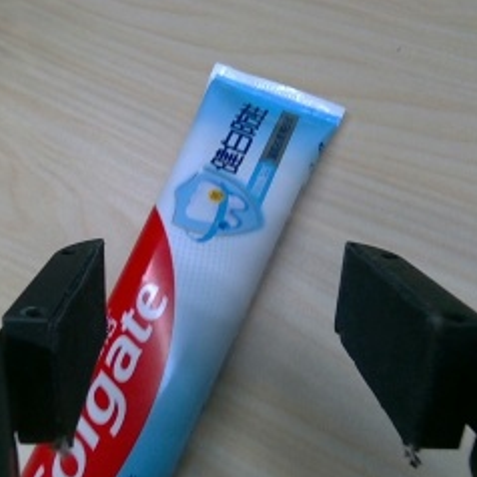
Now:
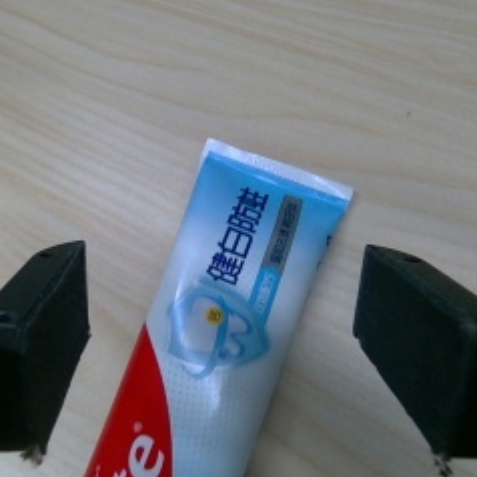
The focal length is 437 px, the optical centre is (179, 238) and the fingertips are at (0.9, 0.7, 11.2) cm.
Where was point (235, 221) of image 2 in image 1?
[237, 126]
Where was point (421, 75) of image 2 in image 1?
[412, 17]
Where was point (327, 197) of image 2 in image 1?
[321, 115]
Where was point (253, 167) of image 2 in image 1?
[255, 88]
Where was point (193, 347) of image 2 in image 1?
[196, 218]
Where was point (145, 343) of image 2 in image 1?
[154, 216]
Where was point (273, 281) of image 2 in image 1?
[269, 172]
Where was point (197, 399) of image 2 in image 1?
[198, 258]
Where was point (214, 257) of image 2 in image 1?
[217, 151]
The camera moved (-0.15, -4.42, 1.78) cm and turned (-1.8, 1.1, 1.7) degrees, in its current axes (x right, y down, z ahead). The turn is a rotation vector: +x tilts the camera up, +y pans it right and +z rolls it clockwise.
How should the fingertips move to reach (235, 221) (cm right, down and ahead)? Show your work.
Same point in image 1: (237, 126)
Lens distortion: small
Without the rotation = (237, 126) rotated by (1.8, -1.1, -1.7) degrees = (225, 110)
Disparity in y = 110 − 221 = -111 px
Pixels from centre = 110 − 238 = -128 px
Depth = (focal length × move down − pixels from centre × move ahead) ÷ disparity = (437 × (-4.42) − (-128) × 1.78) ÷ (-111) = (-1931.54 − (-227.84)) ÷ (-111) = -1703.7 ÷ (-111) = 15.3 cm
Right of the camera = (x − centre x) × depth ÷ focal length = (235 − 179) × 15.3 ÷ 437 = 2.0 cm
Down from the camera = (y − centre y) × depth ÷ focal length = (221 − 238) × 15.3 ÷ 437 = -0.6 cm
Offset = (right, down, depth) − fingertips = (2.0, -0.6, 15.3) − (0.9, 0.7, 11.2) = (1.1, -1.3, 4.1) cm
Is that point where the fingertips would close? no
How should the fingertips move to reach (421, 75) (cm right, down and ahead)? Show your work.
Same point in image 1: (412, 17)
Lens distortion: small
Without the rotation = (412, 17) rotated by (1.8, -1.1, -1.7) degrees = (398, -5)
Disparity in y = -5 − 75 = -80 px
Pixels from centre = -5 − 238 = -243 px
Depth = (focal length × move down − pixels from centre × move ahead) ÷ disparity = (437 × (-4.42) − (-243) × 1.78) ÷ (-80) = (-1931.54 − (-432.54)) ÷ (-80) = -1499 ÷ (-80) = 18.7 cm
Right of the camera = (x − centre x) × depth ÷ focal length = (421 − 179) × 18.7 ÷ 437 = 10.4 cm
Down from the camera = (y − centre y) × depth ÷ focal length = (75 − 238) × 18.7 ÷ 437 = -7.0 cm
Offset = (right, down, depth) − fingertips = (10.4, -7.0, 18.7) − (0.9, 0.7, 11.2) = (9.5, -7.7, 7.5) cm
Is that point where the fingertips would close? no
